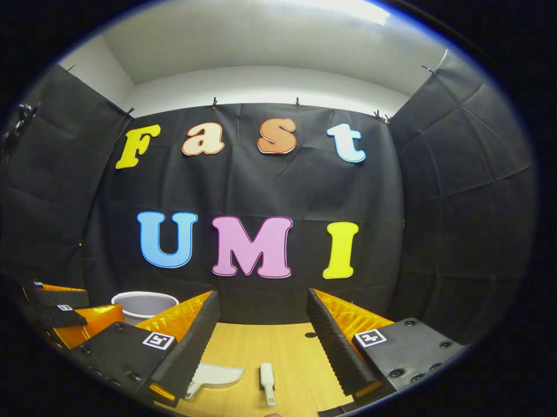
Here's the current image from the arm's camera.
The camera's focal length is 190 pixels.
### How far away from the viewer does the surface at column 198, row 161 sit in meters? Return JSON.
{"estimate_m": 0.520}

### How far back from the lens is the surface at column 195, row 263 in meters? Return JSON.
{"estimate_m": 0.504}

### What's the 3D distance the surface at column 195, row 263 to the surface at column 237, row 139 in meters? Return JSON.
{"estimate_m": 0.458}

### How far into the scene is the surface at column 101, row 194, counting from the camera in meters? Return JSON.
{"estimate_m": 0.429}

